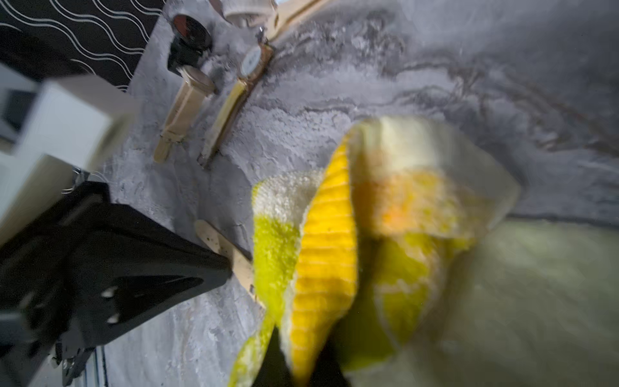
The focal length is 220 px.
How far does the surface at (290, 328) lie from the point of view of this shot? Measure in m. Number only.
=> 0.065
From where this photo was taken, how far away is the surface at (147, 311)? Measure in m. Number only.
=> 0.136
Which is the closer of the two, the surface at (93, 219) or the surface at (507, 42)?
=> surface at (507, 42)
